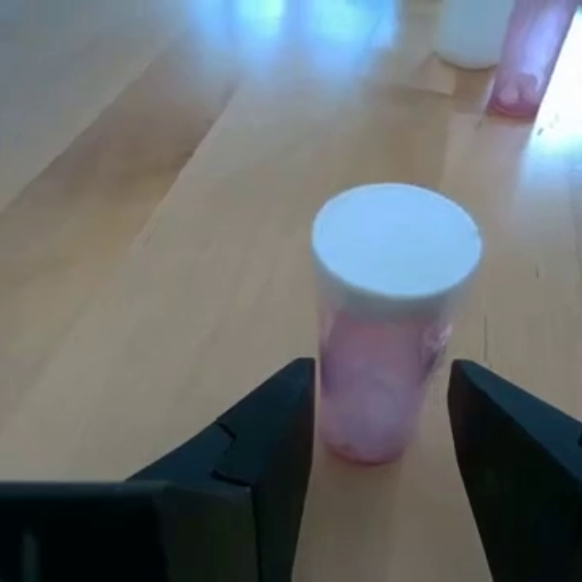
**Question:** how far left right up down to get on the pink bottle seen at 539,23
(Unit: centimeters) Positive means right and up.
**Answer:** [+6.7, +8.6]

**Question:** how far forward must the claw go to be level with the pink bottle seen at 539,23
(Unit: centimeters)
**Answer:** 12.8

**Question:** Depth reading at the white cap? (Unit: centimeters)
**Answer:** 8.5

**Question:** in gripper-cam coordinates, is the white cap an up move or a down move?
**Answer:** up

